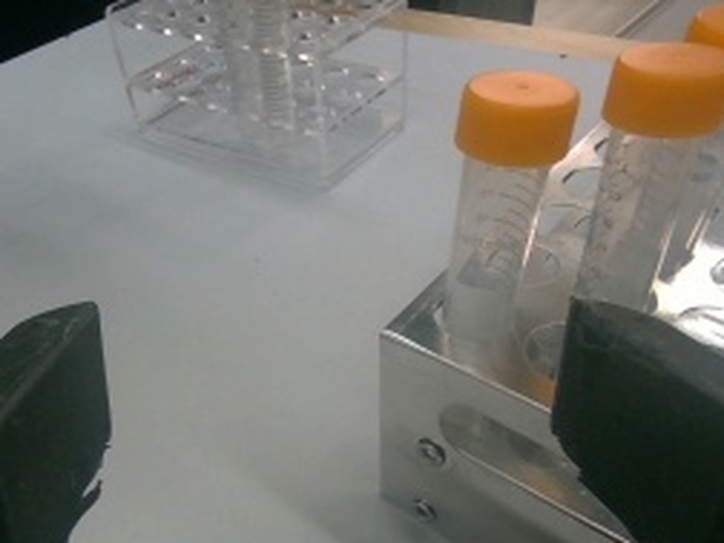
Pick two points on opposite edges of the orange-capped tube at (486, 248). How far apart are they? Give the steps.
Actual size: about 6.1 cm
Edges: (460, 361), (527, 72)
Apparent size = sqrt((527 - 460)^2 + (361 - 72)^2) = 297 px
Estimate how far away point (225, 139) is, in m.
0.373
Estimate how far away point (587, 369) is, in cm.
9.1
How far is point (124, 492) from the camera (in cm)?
21.2
